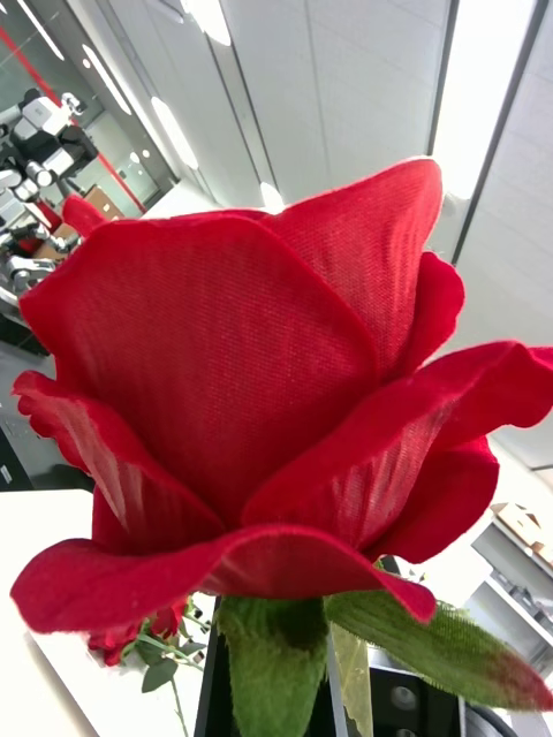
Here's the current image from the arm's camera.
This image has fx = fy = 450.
Question: the point at column 149, row 632 further from lens than the point at column 152, row 162
a. Yes
b. No
Answer: b. No

Question: please estimate depth for the point at column 475, row 55
a. 1.90 m
b. 0.62 m
c. 1.08 m
Answer: a. 1.90 m

Question: How much is the distance from the point at column 72, row 76 to the point at column 475, row 55?
a. 1.87 m
b. 2.99 m
c. 4.77 m
d. 1.17 m
Answer: c. 4.77 m

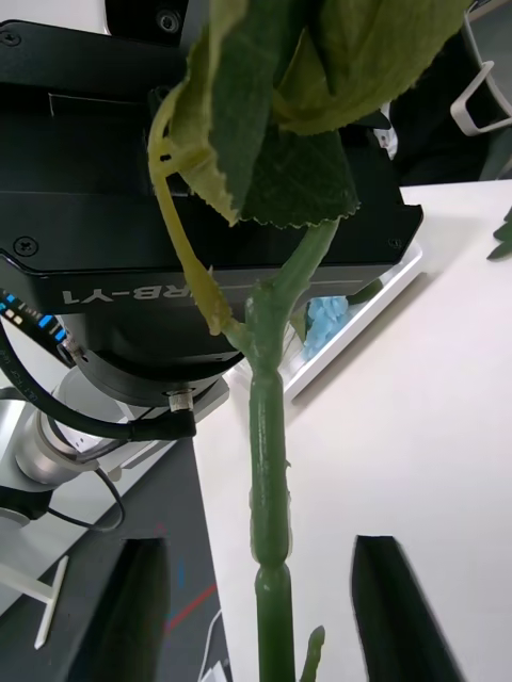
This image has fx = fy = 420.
Question: the point at column 307, row 590 further from lens than the point at column 197, row 600
a. Yes
b. No
Answer: b. No

Question: please estimate depth for the point at column 395, row 472
a. 0.10 m
b. 0.21 m
c. 0.45 m
Answer: c. 0.45 m

Question: How much is the distance from the point at column 26, row 264 to the point at column 197, row 600?
a. 1.89 m
b. 1.12 m
Answer: a. 1.89 m

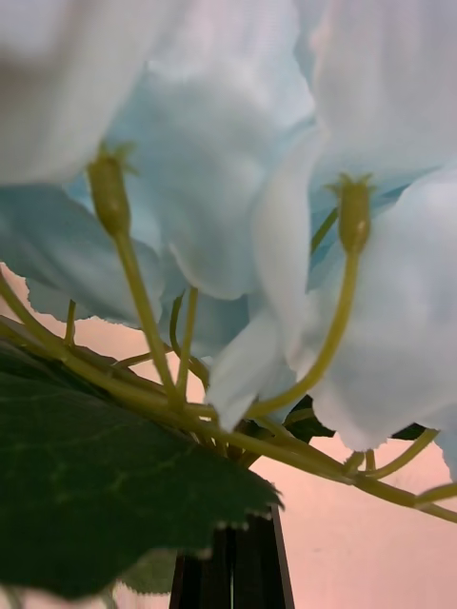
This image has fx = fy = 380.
Question: please estimate depth for the point at column 392, row 555
a. 0.20 m
b. 0.28 m
c. 0.40 m
Answer: a. 0.20 m

Question: How much is the distance from the point at column 411, row 555 to the point at column 365, row 518 in metres?
Answer: 0.03 m

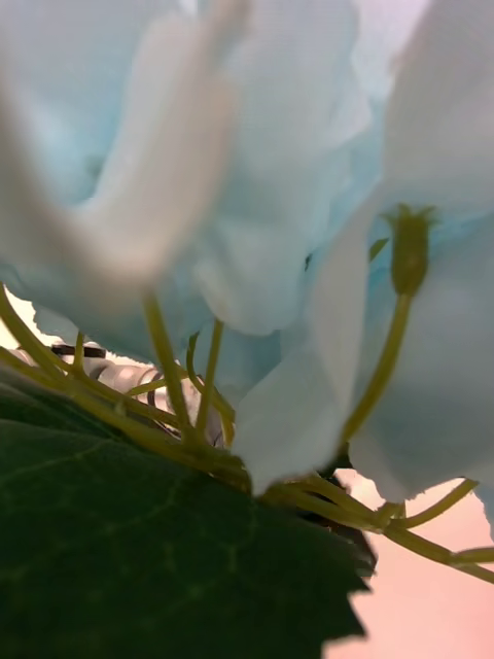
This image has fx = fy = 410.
Question: please estimate depth for the point at column 457, row 590
a. 0.66 m
b. 0.41 m
c. 1.08 m
d. 1.75 m
Answer: b. 0.41 m

Question: How much is the distance from the point at column 457, row 590 to the point at column 399, row 621?
a. 0.07 m
b. 0.11 m
c. 0.17 m
d. 0.27 m
Answer: a. 0.07 m

